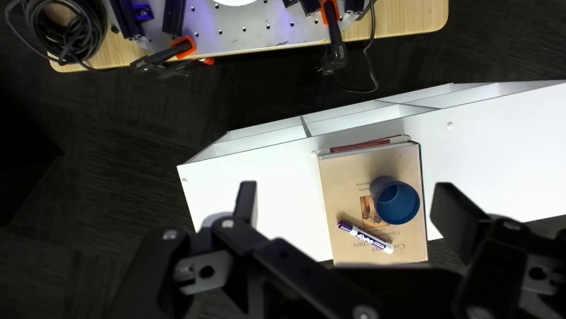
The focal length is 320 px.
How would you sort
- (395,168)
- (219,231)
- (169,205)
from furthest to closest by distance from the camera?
(169,205)
(395,168)
(219,231)

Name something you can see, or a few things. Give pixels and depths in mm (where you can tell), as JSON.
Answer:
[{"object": "coiled black cable", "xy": [66, 31]}, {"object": "blue cup", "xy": [396, 201], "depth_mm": 614}]

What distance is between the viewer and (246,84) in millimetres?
1287

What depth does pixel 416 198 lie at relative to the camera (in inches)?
21.84

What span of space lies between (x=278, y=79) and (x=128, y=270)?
1242 millimetres

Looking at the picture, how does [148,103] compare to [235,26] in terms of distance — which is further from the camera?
[148,103]

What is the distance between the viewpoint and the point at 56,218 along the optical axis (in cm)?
142.5

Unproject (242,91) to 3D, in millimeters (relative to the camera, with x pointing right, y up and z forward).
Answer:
(-171, 278, 1294)

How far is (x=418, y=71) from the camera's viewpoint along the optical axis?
127.3cm

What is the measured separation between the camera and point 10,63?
127.8 centimetres

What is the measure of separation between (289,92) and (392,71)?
410 millimetres

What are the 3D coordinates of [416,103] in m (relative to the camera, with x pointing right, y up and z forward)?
(0.380, 0.164, 0.938)

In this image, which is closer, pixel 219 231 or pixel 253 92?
pixel 219 231

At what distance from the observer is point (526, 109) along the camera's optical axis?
691 mm

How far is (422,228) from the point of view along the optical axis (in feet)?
2.123

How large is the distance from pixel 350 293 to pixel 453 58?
1.415 m

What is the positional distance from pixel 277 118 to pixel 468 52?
2.563 feet

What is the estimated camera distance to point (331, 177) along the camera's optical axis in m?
0.629
